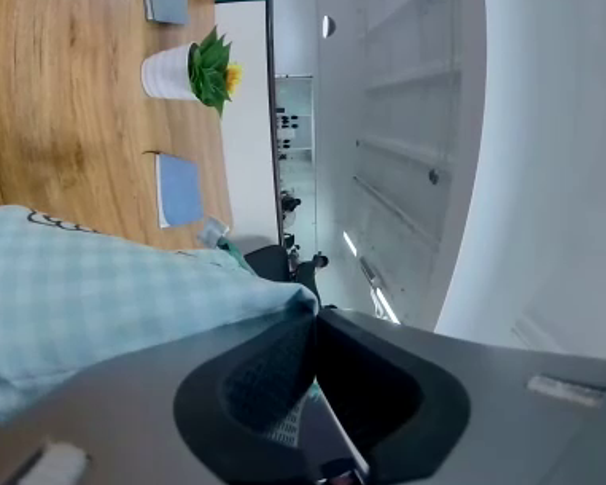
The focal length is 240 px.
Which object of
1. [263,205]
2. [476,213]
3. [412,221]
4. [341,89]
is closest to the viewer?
[263,205]

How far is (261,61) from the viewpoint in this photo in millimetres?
745

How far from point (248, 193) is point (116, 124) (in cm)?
75.2

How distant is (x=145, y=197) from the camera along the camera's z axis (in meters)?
0.380

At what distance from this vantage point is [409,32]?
2.651 m

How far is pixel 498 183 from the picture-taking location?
1284 millimetres

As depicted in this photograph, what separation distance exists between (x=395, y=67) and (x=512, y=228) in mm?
3504

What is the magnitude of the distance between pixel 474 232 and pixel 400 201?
2.710 m

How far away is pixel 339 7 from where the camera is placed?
11.269 ft

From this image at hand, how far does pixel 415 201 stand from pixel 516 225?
2.099m

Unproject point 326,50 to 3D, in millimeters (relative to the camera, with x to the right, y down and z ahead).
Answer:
(474, -4046, 4008)

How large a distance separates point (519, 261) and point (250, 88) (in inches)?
97.22

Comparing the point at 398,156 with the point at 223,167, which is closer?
the point at 223,167

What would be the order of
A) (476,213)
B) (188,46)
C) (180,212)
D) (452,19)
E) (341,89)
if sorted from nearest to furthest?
1. (188,46)
2. (180,212)
3. (476,213)
4. (452,19)
5. (341,89)

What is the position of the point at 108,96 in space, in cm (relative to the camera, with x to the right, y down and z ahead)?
(-28.2, -18.9, 24.6)

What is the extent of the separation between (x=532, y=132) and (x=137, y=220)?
209.4 centimetres

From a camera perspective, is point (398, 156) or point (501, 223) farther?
point (398, 156)

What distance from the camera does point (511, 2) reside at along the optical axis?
2.137 feet

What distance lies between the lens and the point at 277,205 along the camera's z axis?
1080mm

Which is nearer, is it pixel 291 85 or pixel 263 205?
pixel 263 205

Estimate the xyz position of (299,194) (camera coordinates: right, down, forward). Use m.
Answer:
(-0.088, -1.194, 5.945)

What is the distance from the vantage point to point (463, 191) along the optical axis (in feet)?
4.492

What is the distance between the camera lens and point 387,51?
3408mm
